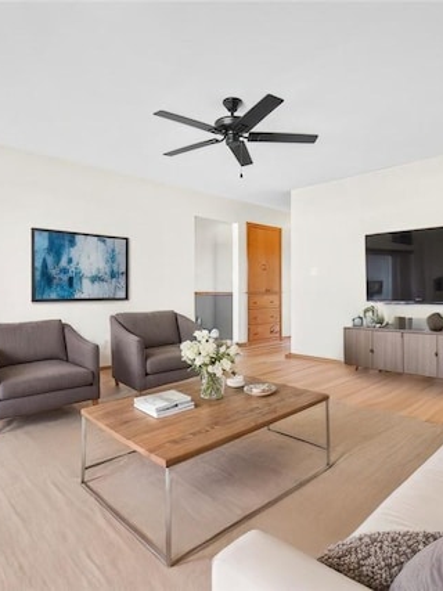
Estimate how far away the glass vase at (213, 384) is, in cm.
230.9
